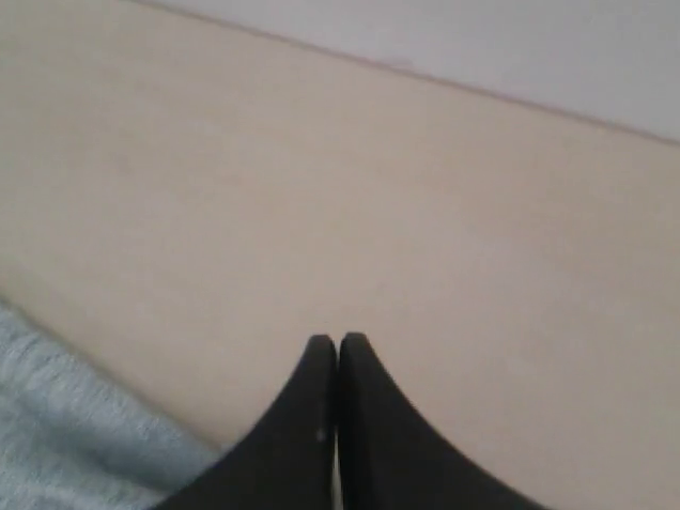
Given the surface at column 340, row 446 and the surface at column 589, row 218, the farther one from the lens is the surface at column 589, row 218.
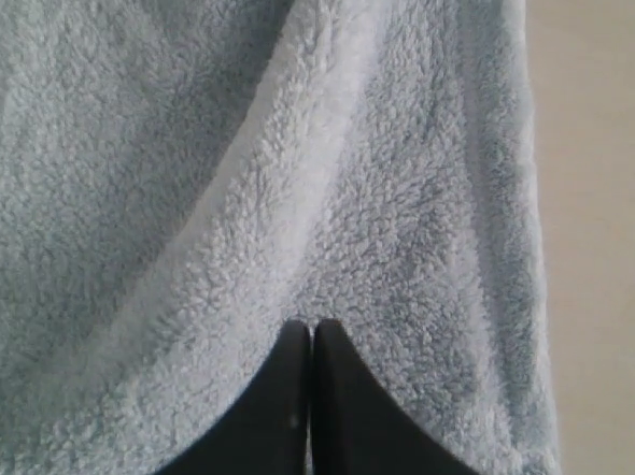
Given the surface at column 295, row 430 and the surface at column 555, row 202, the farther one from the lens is the surface at column 555, row 202.
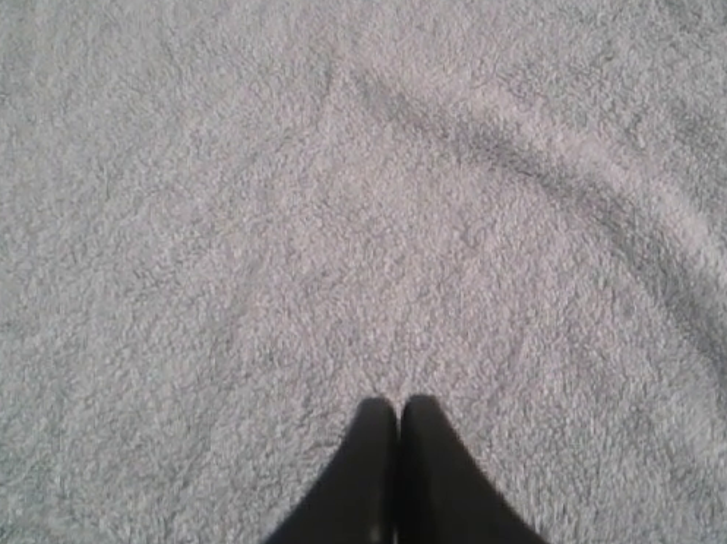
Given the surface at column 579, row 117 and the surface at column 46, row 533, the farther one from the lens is the surface at column 579, row 117.
